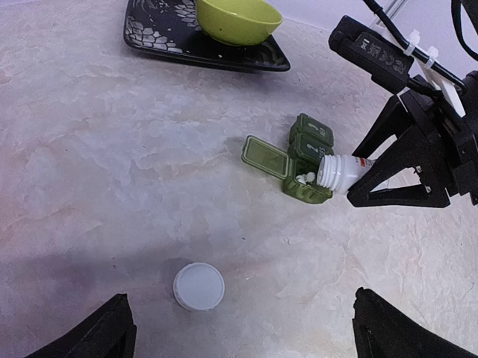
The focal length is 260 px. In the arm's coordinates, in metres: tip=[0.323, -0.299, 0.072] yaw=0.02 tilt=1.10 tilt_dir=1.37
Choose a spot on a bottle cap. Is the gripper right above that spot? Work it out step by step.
Bottle cap: at (199, 286)
Going straight down, the gripper lands at: (201, 319)
Gap right in the picture ≈ -0.006 m
Gap up in the picture ≈ 0.018 m
Picture right, in the arm's axes = (cos(yaw), sin(yaw)) = (cos(0.02), sin(0.02)) = (1.000, 0.020)
Picture up, in the arm's axes = (-sin(yaw), cos(yaw)) = (-0.020, 1.000)
Move = gap right × picture right + gap up × picture up = -0.006 × (1.000, 0.020) + 0.018 × (-0.020, 1.000) = (-0.006, 0.018) m
Target = tip + move = (0.323, -0.299) + (-0.006, 0.018) = (0.317, -0.281) m
Distance to move = √((-0.006)² + 0.018²) = 0.019 m
Lined up (within 0.02 m)? 0.019 < 0.02, so yes
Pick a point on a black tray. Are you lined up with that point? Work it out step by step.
Black tray: at (149, 33)
Going straight down, the gripper lands at: (201, 319)
Gap right in the picture ≈ -0.088 m
Gap up in the picture ≈ 0.267 m
Picture right, in the arm's axes = (cos(yaw), sin(yaw)) = (cos(0.02), sin(0.02)) = (1.000, 0.020)
Picture up, in the arm's axes = (-sin(yaw), cos(yaw)) = (-0.020, 1.000)
Move = gap right × picture right + gap up × picture up = -0.088 × (1.000, 0.020) + 0.267 × (-0.020, 1.000) = (-0.093, 0.265) m
Target = tip + move = (0.323, -0.299) + (-0.093, 0.265) = (0.230, -0.034) m
Distance to move = √((-0.093)² + 0.265²) = 0.281 m
Lined up (within 0.02 m)? 0.281 ≥ 0.02, so no
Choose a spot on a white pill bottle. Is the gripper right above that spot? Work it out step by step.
White pill bottle: at (340, 171)
Going straight down, the gripper lands at: (201, 319)
Gap right in the picture ≈ 0.089 m
Gap up in the picture ≈ 0.100 m
Picture right, in the arm's axes = (cos(yaw), sin(yaw)) = (cos(0.02), sin(0.02)) = (1.000, 0.020)
Picture up, in the arm's axes = (-sin(yaw), cos(yaw)) = (-0.020, 1.000)
Move = gap right × picture right + gap up × picture up = 0.089 × (1.000, 0.020) + 0.100 × (-0.020, 1.000) = (0.087, 0.102) m
Target = tip + move = (0.323, -0.299) + (0.087, 0.102) = (0.410, -0.197) m
Distance to move = √(0.087² + 0.102²) = 0.134 m
Lined up (within 0.02 m)? 0.134 ≥ 0.02, so no
